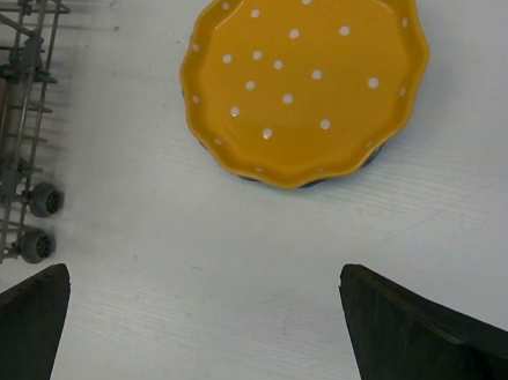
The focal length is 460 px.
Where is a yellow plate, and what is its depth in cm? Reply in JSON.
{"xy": [307, 60], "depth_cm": 36.7}
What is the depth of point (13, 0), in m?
0.492
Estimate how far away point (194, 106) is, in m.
0.390
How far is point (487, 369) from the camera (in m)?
0.071
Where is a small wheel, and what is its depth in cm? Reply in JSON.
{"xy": [36, 243], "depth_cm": 44.2}
